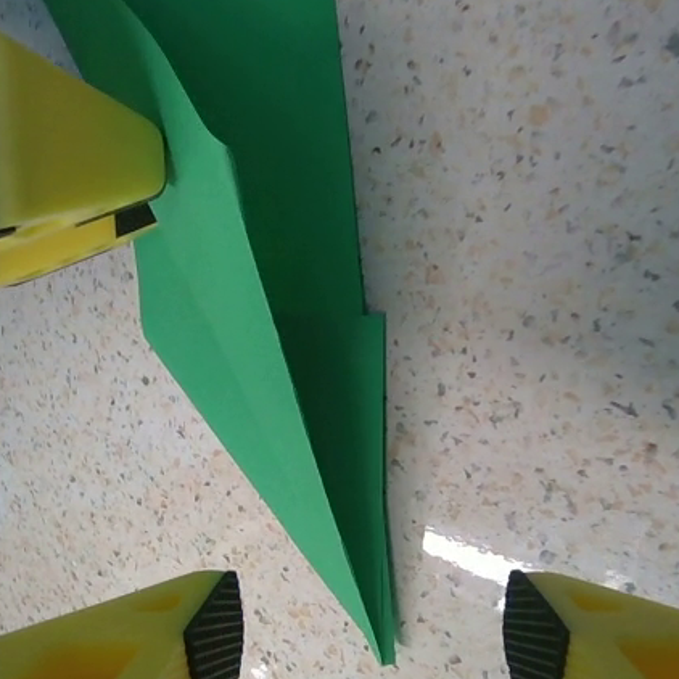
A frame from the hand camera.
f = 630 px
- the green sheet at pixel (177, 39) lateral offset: 0.055m to the left
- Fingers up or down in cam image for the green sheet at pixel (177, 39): up
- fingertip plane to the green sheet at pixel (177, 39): 0.133m
